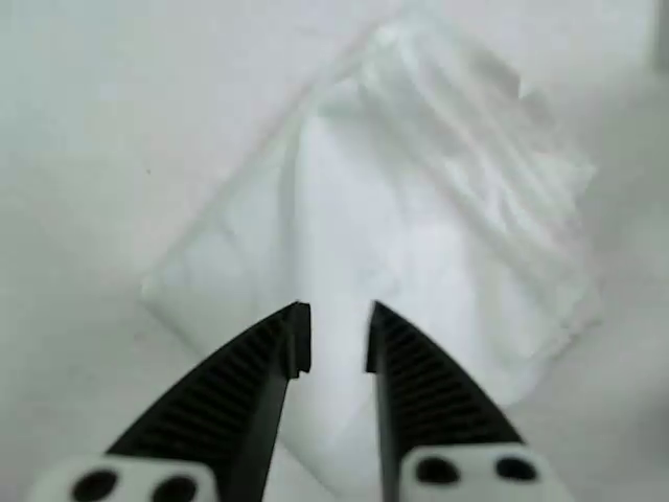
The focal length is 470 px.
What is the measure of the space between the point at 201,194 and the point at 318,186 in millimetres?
54

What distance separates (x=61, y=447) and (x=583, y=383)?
0.860 feet

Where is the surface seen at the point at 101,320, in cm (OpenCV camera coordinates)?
(-11.3, 3.4, 23.1)

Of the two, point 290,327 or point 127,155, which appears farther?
point 127,155

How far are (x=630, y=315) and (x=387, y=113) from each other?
14.0 centimetres

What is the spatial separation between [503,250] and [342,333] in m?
0.082

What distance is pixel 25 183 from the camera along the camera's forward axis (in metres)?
0.221

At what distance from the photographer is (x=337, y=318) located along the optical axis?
0.222 meters

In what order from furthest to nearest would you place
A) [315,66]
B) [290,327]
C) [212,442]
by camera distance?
[315,66], [290,327], [212,442]

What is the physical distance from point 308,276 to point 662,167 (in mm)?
157

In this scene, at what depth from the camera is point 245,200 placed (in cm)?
21.4

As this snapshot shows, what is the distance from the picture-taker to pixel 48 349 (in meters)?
0.236

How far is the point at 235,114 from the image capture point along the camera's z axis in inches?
8.18

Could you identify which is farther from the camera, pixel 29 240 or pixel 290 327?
pixel 29 240

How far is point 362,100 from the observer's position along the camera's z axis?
0.202m

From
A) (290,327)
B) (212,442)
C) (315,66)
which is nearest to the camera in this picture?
(212,442)

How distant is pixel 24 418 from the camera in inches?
9.65

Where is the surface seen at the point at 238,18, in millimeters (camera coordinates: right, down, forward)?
(-40, -98, 201)

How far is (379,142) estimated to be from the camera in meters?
0.204

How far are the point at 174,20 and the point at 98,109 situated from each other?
52mm

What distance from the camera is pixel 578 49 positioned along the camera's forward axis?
0.628 ft

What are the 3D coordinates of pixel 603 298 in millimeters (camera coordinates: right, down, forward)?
(119, 21, 209)
